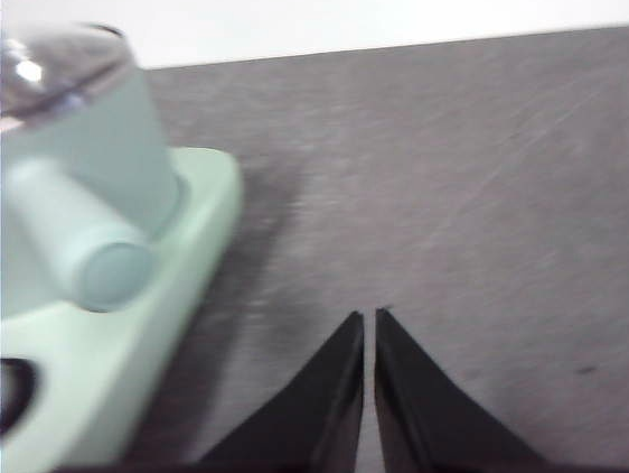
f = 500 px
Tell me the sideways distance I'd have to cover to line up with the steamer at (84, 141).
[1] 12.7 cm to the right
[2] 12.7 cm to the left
[2] 12.7 cm to the left

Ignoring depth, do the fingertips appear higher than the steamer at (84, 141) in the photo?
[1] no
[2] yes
[1] no

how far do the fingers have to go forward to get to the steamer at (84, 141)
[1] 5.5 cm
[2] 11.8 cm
[2] 11.8 cm

